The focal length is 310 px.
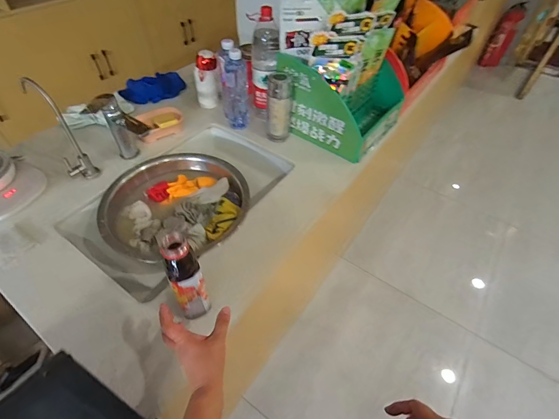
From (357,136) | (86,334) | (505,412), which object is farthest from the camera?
(505,412)

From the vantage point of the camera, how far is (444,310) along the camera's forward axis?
1537mm

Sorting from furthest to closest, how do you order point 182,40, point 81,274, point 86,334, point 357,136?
point 182,40
point 357,136
point 81,274
point 86,334

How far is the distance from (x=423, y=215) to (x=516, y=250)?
52.5cm

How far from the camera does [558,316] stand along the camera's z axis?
162.4cm

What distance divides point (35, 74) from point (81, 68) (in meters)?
0.219

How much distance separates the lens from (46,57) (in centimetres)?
157.8

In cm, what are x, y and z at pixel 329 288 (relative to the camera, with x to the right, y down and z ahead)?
(23.6, 37.1, 148.3)

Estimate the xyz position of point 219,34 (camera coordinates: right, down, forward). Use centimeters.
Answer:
(-45.5, -131.7, 237.7)

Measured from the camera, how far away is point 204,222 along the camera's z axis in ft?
2.597

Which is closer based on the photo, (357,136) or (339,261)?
(357,136)

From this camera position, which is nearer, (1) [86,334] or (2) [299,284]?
(1) [86,334]

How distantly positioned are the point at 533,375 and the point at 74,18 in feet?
8.692

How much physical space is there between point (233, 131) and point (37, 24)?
127.0 centimetres

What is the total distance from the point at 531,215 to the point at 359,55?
2.017m

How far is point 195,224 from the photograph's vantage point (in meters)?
0.784

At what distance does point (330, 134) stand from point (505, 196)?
1964 mm

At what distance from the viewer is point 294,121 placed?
0.962 metres

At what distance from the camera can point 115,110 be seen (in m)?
0.791

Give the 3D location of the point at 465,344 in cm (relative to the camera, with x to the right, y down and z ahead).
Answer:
(79.0, 57.2, 133.8)

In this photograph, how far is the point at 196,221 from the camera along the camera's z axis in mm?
793

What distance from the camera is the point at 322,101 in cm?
86.3
